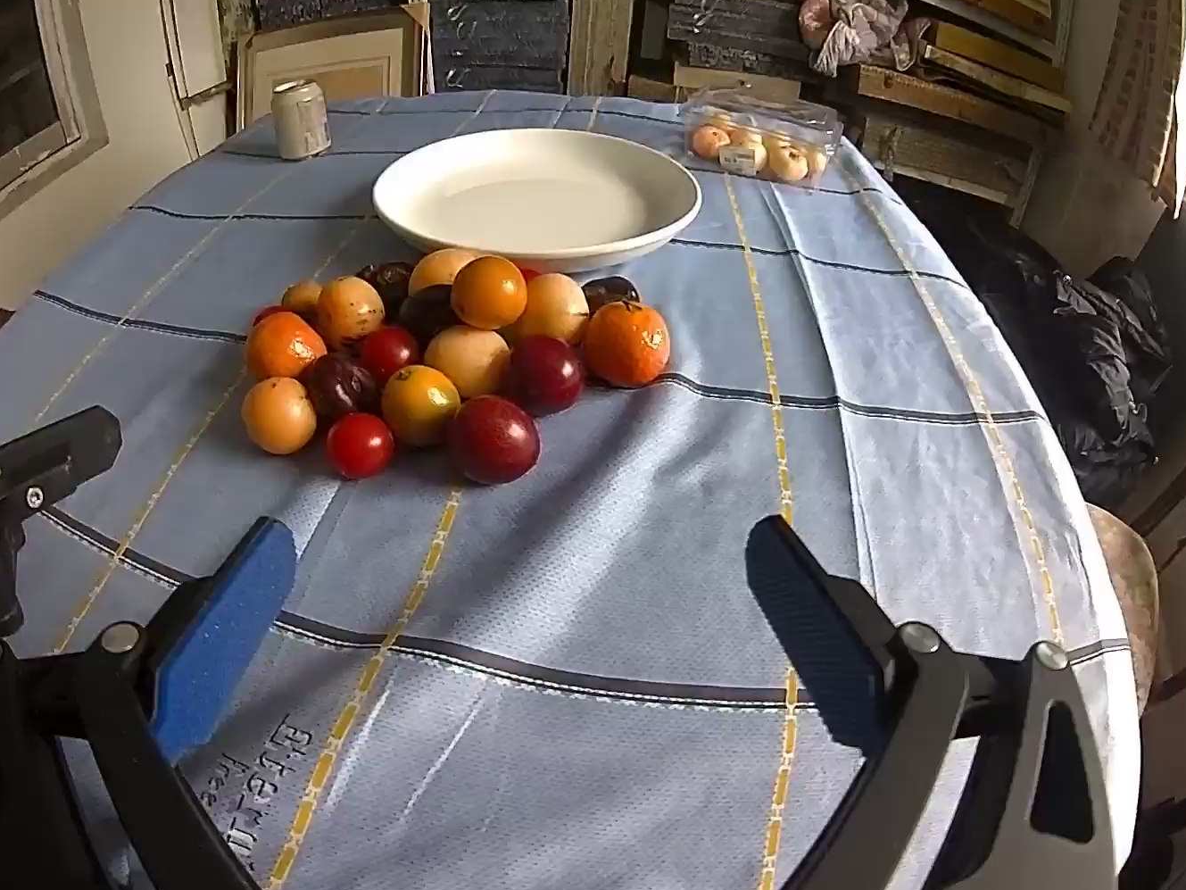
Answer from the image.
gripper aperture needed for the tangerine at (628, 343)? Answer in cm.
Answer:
4.5 cm.
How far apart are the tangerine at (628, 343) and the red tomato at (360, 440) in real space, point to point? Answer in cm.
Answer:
13.9 cm.
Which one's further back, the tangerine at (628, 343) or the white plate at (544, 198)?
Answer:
The white plate.
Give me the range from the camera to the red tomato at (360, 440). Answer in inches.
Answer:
9.4 in.
